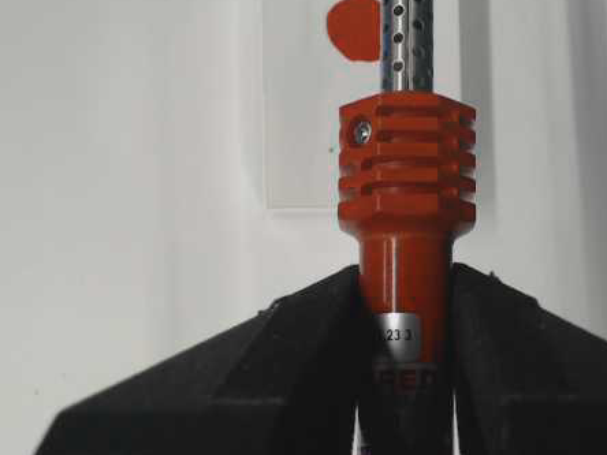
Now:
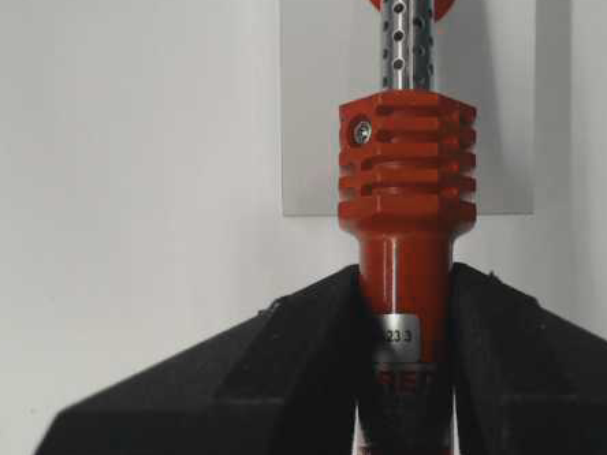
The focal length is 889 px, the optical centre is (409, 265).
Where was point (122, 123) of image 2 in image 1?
[140, 145]
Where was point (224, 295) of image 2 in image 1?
[220, 280]
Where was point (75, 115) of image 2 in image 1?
[103, 138]
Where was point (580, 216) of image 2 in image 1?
[505, 216]
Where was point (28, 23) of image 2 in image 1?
[67, 68]
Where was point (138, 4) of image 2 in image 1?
[154, 54]
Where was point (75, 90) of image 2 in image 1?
[103, 119]
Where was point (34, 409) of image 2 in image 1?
[65, 373]
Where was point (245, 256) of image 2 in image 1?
[237, 249]
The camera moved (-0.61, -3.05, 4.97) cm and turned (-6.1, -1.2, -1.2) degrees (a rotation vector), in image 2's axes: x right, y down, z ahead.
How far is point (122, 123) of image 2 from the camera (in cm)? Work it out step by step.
Same point in image 1: (140, 145)
Lens distortion: small
With the camera's turn undone = (140, 145) rotated by (6.1, 1.2, 1.2) degrees = (158, 42)
Disparity in y = 42 - 123 = -81 px
Pixels from centre = 42 - 265 = -223 px
Depth = (focal length × move down - pixels from centre × move ahead) / disparity = (889 × (-3.05) - (-223) × 4.97) / (-81) = (-2711.45 - (-1108.31)) / (-81) = -1603.14 / (-81) = 19.8 cm
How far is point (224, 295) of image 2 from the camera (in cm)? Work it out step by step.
Same point in image 1: (220, 280)
Lens distortion: small
With the camera's turn undone = (220, 280) rotated by (6.1, 1.2, 1.2) degrees = (239, 182)
Disparity in y = 182 - 295 = -113 px
Pixels from centre = 182 - 265 = -83 px
Depth = (focal length × move down - pixels from centre × move ahead) / disparity = (889 × (-3.05) - (-83) × 4.97) / (-113) = (-2711.45 - (-412.51)) / (-113) = -2298.94 / (-113) = 20.3 cm
